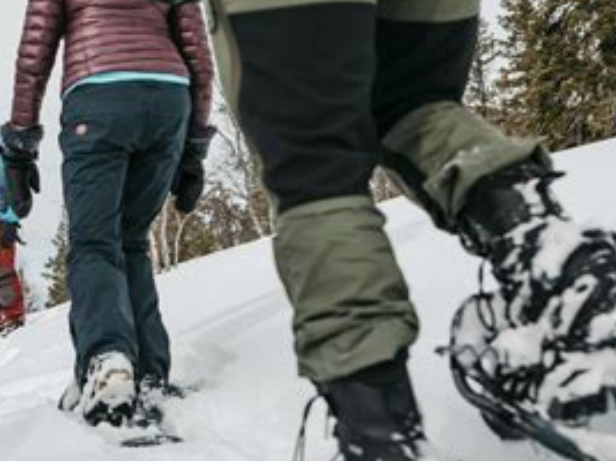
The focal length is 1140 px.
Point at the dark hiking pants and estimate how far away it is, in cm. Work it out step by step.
Position in the image: (118, 215)
Endpoints: (84, 379), (123, 84)
Size in pixels = sqrt((123 - 84)^2 + (379 - 84)^2) = 298 px
True size: about 80.1 cm
Distance from the camera = focal length * true size / size in pixels = 1140 * 80.1 / 298 = 306.4 cm
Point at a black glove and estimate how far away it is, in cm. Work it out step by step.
Position in the image: (21, 164)
Endpoints: (21, 130), (21, 217)
Size in pixels = 217 - 130 = 87 px
True size: about 25.3 cm
Distance from the camera = focal length * true size / size in pixels = 1140 * 25.3 / 87 = 331.5 cm
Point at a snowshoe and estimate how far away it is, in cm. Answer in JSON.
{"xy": [554, 393], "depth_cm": 177.8}
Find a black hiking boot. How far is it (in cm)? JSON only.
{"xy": [374, 422], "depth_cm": 184.3}
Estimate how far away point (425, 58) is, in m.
2.12
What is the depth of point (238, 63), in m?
1.97
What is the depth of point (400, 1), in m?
2.12
